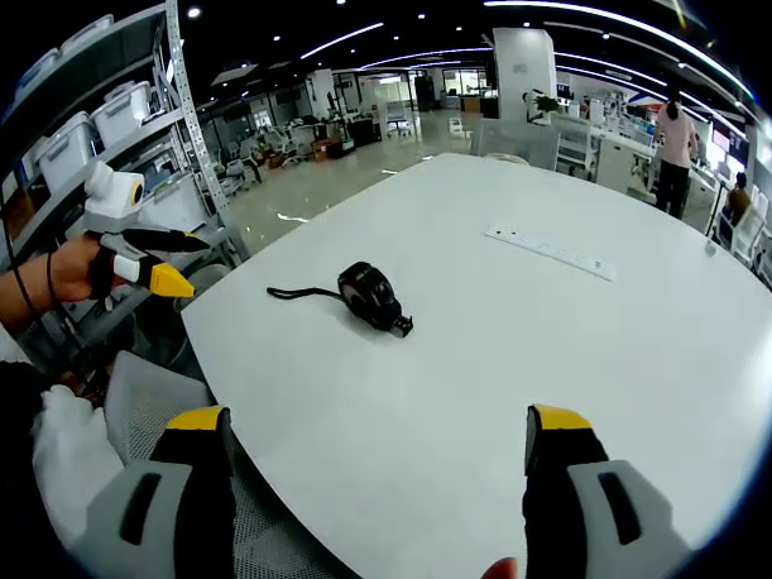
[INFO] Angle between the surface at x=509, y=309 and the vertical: 90°
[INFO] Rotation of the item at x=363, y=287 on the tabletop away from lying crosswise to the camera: 14°
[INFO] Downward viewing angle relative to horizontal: 41°
